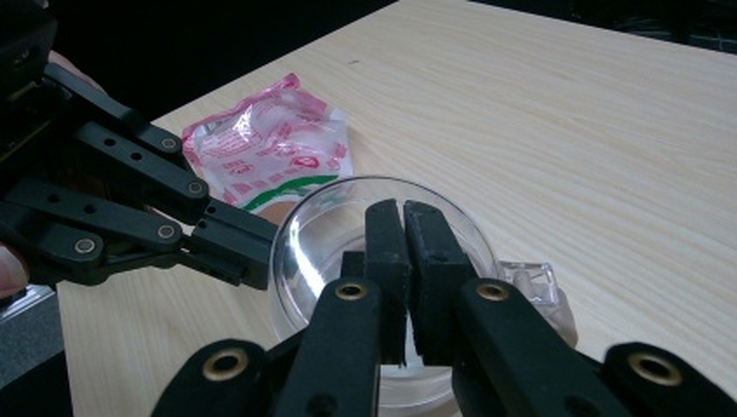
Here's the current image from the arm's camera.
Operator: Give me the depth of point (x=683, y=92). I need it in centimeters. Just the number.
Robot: 33.2
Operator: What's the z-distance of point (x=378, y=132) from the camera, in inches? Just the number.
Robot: 14.6
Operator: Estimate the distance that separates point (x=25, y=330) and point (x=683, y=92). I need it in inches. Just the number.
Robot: 60.9
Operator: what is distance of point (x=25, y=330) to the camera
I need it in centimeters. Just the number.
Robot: 108.6
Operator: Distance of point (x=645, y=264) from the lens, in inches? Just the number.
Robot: 9.1
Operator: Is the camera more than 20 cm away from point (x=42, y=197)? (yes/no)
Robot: no
